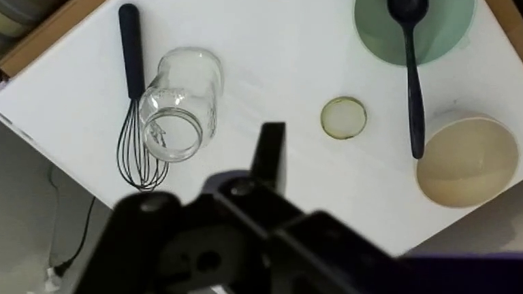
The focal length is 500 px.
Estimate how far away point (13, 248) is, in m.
1.03
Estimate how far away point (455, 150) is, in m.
0.74
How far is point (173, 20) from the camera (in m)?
0.64
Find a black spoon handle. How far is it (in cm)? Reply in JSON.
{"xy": [416, 99], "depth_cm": 59.1}
